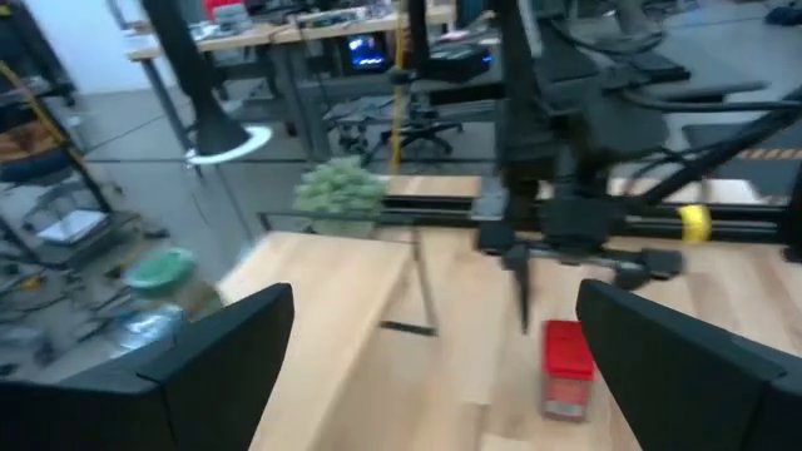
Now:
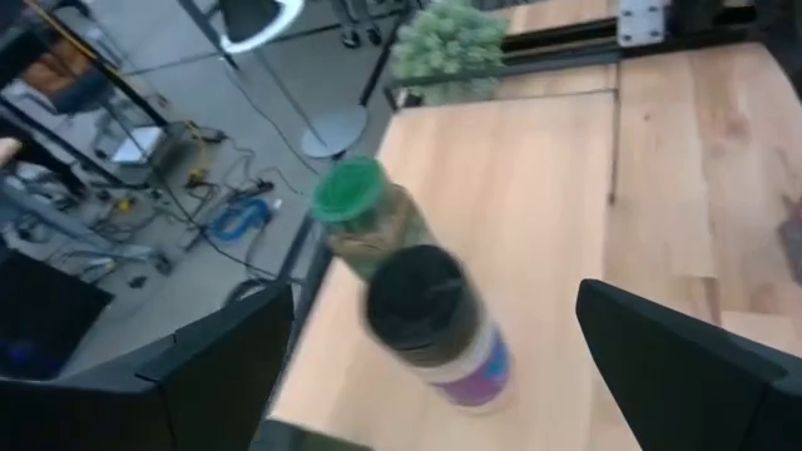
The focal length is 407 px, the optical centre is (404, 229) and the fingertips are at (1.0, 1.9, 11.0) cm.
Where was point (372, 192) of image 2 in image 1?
[171, 271]
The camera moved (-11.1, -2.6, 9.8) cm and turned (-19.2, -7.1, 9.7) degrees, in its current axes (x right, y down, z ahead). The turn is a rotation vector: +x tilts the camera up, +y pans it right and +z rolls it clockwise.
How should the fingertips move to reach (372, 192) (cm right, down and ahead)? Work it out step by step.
Match in image 1: (171, 271)
Lens distortion: small
Corrected for the turn = (171, 271) rotated by (19.2, 7.1, -9.7) degrees = (231, 168)
Disparity in x = 231 - 372 = -141 px
Pixels from centre = 231 - 404 = -173 px
Depth = (focal length · move right - pixels from centre · move ahead) / disparity = (407 · (-11.1) - (-173) · 9.8) / (-141) = (-4517.7 - (-1695.4)) / (-141) = -2822.3 / (-141) = 20.0 cm
Right of the camera = (x - centre x) · depth / focal length = (372 - 404) · 20.0 / 407 = -1.6 cm
Down from the camera = (y - centre y) · depth / focal length = (192 - 229) · 20.0 / 407 = -1.8 cm
From the fingertips = (right, down, depth) - fingertips = (-1.6, -1.8, 20.0) - (1.0, 1.9, 11.0) = (-2.6, -3.7, 9.0) cm
Would closing now pinch that exact spot? no
